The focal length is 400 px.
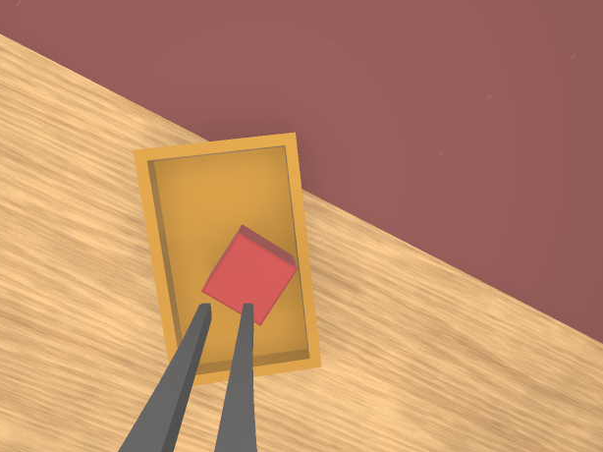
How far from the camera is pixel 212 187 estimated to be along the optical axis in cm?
23.3

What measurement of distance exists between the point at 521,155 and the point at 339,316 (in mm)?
153

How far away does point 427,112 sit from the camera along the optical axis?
0.798ft

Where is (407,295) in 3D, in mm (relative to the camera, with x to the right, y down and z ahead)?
(67, 44, 257)

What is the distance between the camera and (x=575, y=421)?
0.280m

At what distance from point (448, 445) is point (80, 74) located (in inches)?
12.93

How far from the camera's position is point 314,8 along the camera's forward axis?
0.229 meters

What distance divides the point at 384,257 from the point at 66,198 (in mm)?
193

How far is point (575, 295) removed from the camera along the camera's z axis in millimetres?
269

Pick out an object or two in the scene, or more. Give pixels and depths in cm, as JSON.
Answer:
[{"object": "cube", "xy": [250, 274], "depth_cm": 20.5}, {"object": "tray", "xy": [202, 230], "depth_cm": 23.6}]

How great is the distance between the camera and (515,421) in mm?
276

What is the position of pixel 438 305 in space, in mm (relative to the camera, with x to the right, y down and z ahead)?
(88, 51, 259)

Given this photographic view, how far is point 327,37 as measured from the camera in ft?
0.762

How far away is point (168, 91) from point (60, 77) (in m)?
0.059

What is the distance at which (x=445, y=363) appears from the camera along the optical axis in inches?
10.44
